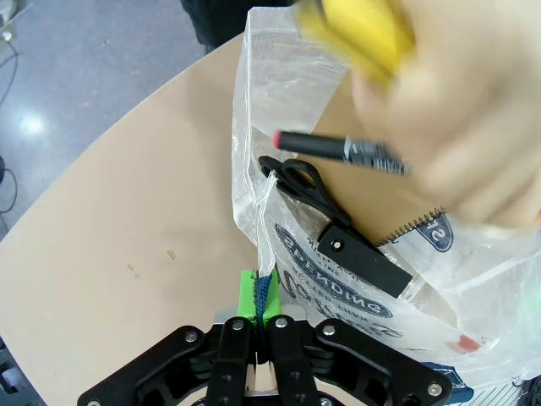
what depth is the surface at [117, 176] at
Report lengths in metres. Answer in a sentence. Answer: I'd say 0.361 m.
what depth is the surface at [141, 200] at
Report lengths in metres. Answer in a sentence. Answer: I'd say 0.362 m.
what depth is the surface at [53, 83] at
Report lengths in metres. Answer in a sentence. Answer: I'd say 1.307 m.
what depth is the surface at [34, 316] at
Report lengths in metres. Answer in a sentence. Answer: I'd say 0.348 m.
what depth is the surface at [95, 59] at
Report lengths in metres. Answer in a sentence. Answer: I'd say 1.318 m.
